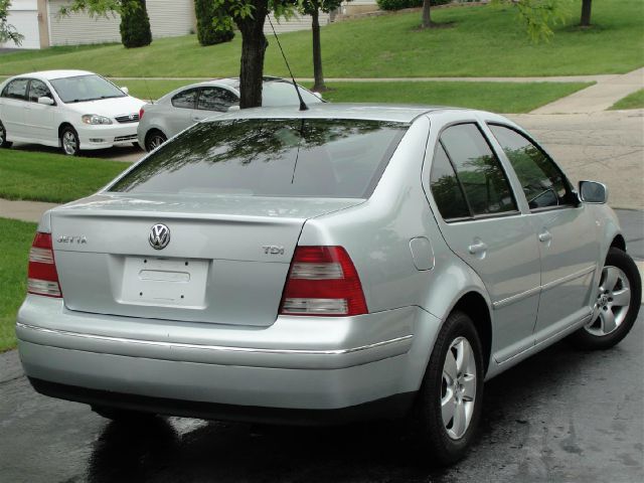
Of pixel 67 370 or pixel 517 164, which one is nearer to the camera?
pixel 67 370

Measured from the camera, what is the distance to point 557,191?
6.19m

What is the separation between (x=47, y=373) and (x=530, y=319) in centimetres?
247

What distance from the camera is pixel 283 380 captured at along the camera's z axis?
416 cm

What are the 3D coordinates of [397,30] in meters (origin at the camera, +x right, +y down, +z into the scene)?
(2.76, -7.66, 39.28)

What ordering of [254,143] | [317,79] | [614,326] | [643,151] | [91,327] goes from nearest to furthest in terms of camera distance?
[91,327] < [254,143] < [614,326] < [643,151] < [317,79]

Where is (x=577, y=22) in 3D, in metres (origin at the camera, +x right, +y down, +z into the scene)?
(8.72, -7.48, 36.94)

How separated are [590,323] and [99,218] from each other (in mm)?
3284

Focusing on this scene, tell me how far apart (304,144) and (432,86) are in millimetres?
22977

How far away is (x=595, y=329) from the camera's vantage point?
681cm

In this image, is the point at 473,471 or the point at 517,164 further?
the point at 517,164

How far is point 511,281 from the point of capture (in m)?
5.30

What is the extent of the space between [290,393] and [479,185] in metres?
1.76

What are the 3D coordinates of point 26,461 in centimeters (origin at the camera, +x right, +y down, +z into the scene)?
(-136, 101, 497)

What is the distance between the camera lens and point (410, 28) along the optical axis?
39375mm

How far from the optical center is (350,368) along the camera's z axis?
4172 millimetres

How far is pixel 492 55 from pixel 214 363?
29.9 m

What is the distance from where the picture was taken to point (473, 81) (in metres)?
28.6

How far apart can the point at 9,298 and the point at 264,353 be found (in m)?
4.62

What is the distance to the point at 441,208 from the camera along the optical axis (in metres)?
4.91

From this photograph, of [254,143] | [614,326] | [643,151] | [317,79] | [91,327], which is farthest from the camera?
[317,79]

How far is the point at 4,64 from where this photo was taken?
5066 centimetres

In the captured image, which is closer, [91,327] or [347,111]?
[91,327]
